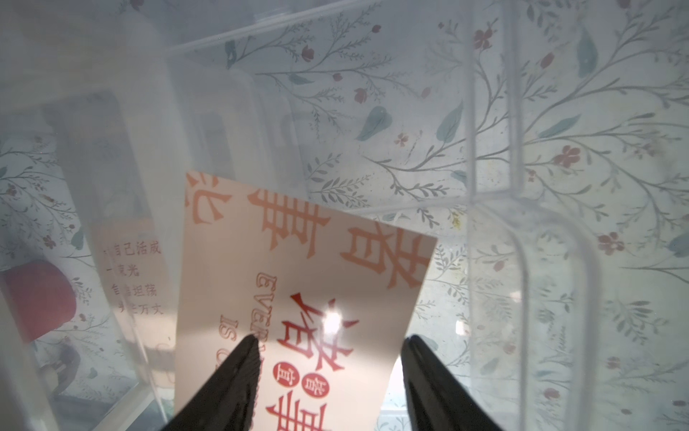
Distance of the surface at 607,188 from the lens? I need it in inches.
7.3 in
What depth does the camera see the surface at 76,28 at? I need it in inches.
9.4 in
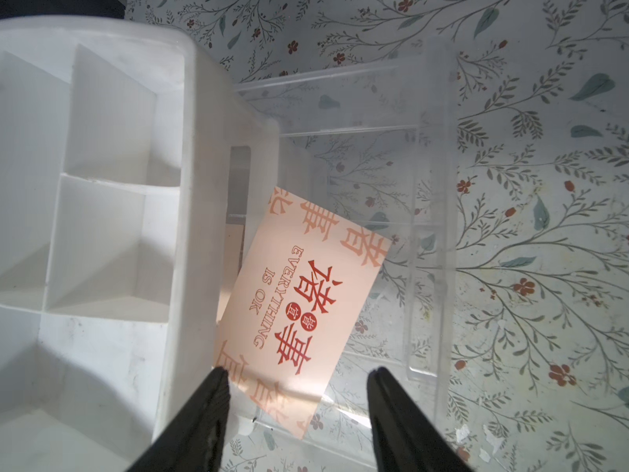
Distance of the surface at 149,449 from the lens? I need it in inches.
2.4 in
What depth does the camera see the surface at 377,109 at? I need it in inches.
12.7 in
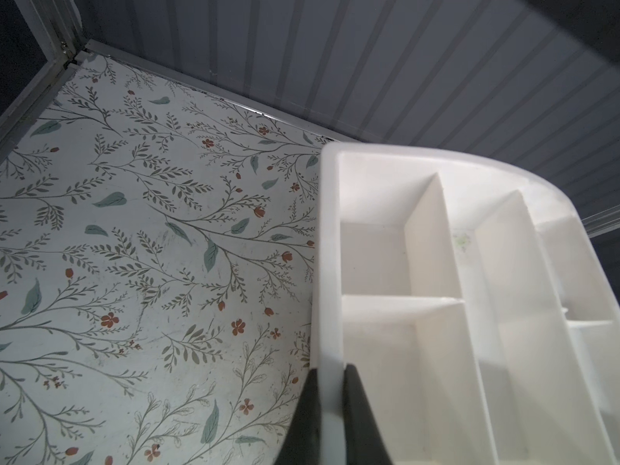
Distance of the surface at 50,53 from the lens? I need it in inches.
16.7 in
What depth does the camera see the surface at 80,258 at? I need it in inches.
12.0 in
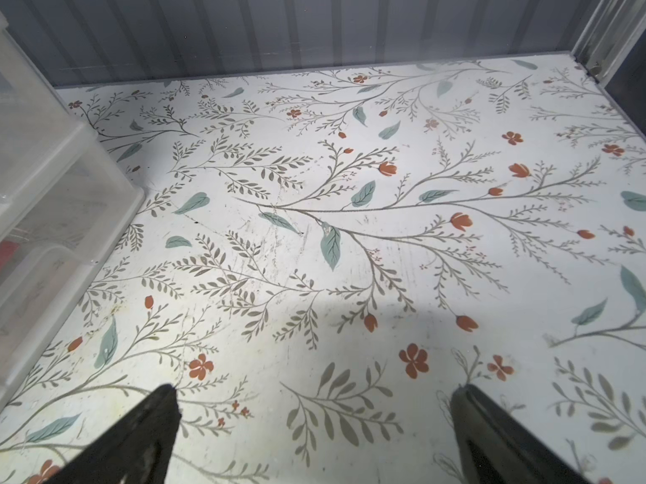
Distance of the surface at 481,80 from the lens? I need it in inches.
12.5 in
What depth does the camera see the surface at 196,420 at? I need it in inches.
6.1 in
